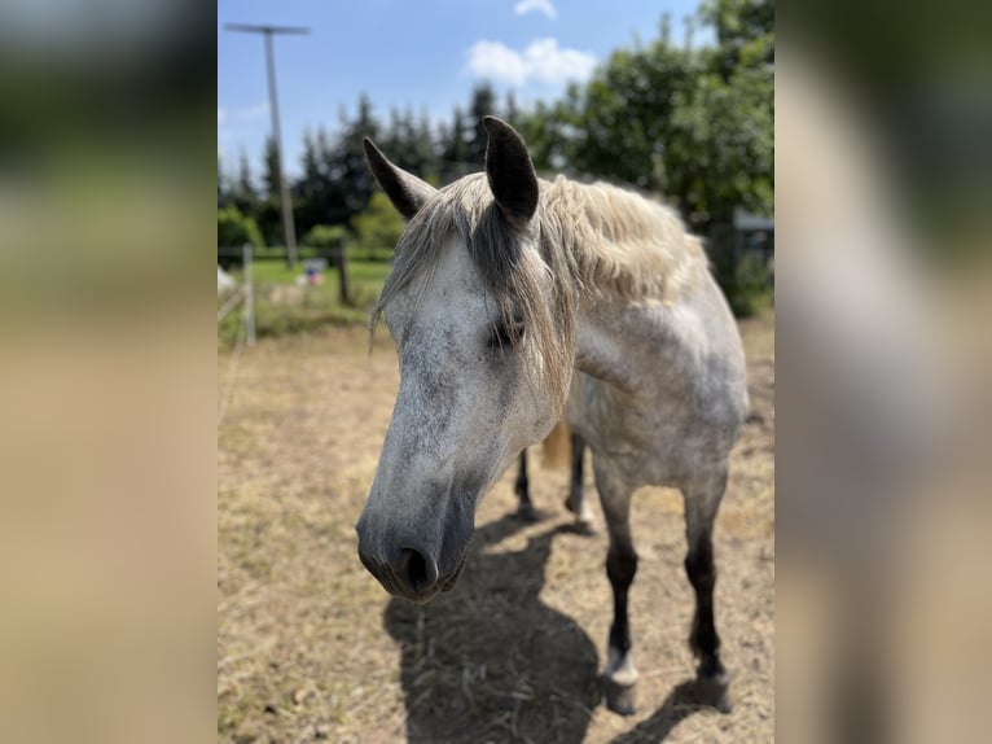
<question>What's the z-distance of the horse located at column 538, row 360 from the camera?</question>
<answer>About 161cm.</answer>
